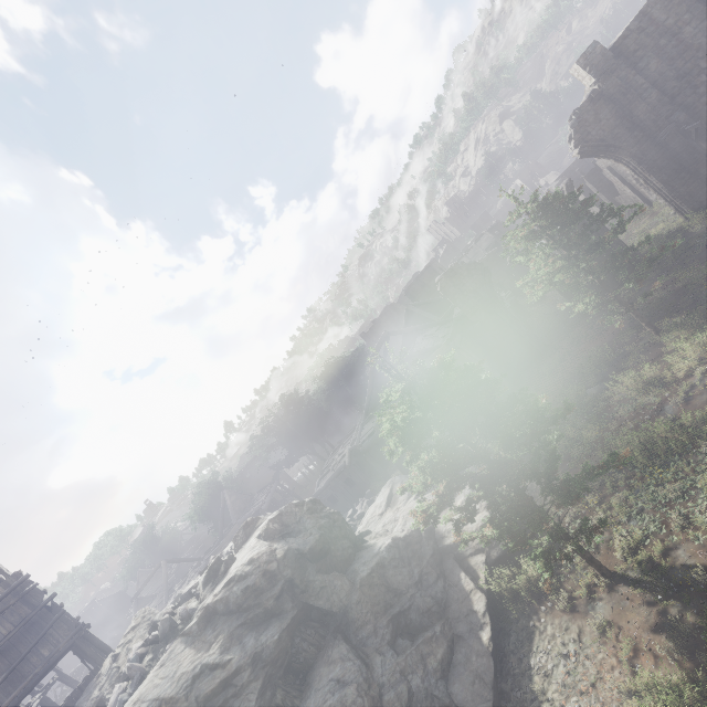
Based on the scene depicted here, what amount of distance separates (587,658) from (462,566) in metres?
4.58

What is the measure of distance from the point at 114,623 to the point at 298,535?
242 ft

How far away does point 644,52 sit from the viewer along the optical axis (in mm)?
19406

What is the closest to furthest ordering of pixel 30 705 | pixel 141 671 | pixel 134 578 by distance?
pixel 141 671 < pixel 30 705 < pixel 134 578

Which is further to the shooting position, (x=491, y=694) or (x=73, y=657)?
(x=73, y=657)

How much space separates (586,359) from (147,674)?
2234 centimetres

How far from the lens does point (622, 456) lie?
8.25 m

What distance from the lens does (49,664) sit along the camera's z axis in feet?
49.2

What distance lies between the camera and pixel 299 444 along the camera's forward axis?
47969 mm

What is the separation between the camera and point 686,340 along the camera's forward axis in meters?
13.3

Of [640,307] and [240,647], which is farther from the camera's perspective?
[640,307]

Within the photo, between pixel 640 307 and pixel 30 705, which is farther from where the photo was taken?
pixel 30 705

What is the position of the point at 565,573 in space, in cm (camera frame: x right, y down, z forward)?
(601, 626, 1005)

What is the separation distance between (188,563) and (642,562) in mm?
59237

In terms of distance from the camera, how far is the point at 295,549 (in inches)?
492

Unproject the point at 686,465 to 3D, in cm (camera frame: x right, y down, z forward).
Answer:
(911, 307, 966)

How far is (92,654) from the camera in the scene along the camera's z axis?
1581 centimetres

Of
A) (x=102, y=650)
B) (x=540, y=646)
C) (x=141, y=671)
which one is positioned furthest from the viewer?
(x=102, y=650)

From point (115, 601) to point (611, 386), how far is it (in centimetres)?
8484

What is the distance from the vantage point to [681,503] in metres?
9.05

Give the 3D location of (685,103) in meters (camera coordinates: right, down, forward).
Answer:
(18.39, -13.86, 19.58)

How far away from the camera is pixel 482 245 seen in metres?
53.7

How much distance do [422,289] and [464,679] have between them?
1536 inches
